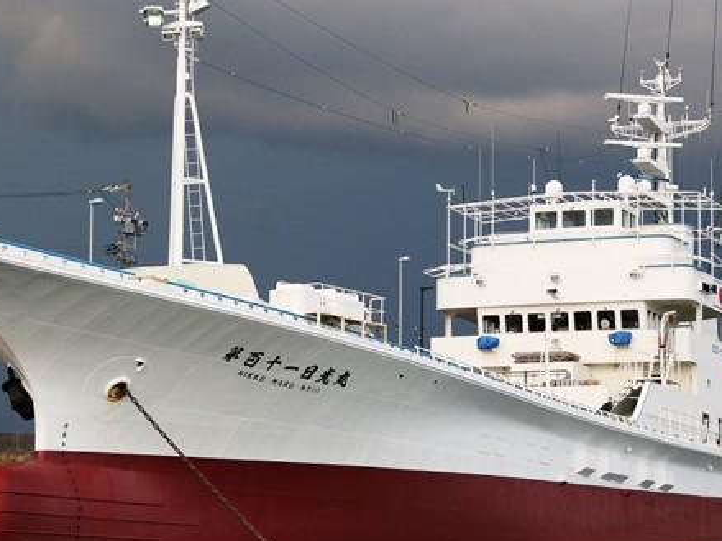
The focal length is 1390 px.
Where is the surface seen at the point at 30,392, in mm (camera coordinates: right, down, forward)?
(-5044, 1865, 21304)

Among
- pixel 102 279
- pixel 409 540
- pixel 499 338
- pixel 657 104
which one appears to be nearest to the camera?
pixel 102 279

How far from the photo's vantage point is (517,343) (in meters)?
32.6

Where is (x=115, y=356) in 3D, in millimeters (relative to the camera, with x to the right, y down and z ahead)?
(-3703, 1301, 21075)

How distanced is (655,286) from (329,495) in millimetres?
12533

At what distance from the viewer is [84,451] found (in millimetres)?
21302

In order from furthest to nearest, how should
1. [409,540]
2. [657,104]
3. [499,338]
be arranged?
[657,104] → [499,338] → [409,540]

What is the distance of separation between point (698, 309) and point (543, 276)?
389cm

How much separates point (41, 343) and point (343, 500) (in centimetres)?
588

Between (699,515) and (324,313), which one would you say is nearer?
(324,313)

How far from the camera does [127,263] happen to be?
151ft

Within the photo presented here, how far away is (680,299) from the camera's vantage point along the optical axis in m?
32.4

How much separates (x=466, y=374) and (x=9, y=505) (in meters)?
8.26

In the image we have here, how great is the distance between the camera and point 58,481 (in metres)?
20.9

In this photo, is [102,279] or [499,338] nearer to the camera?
[102,279]

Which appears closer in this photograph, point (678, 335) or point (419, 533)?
point (419, 533)

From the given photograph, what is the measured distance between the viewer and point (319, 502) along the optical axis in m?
23.1

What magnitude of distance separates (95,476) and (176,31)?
818cm

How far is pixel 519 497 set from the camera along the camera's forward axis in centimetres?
2650

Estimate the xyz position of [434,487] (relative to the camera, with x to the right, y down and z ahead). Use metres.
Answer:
(1.29, 3.84, 24.62)

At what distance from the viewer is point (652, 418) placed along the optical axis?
100ft

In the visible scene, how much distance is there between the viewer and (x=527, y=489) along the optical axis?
1053 inches

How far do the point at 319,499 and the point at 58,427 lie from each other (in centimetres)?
458
